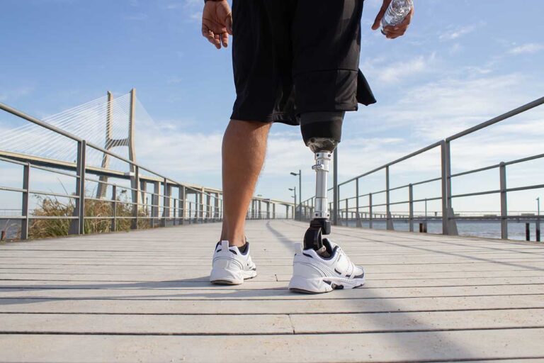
| distance from camera to the white sneaker at pixel <324, 271> (feet) | 6.5 |
